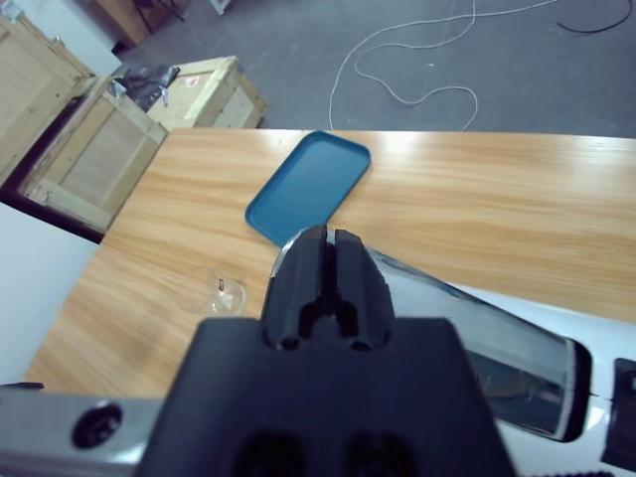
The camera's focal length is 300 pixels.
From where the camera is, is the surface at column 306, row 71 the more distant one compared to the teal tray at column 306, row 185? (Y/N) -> Y
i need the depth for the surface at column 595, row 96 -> 1.182 m
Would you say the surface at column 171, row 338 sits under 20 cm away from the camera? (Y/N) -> N
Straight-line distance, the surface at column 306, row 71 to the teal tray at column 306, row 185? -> 1.792 m
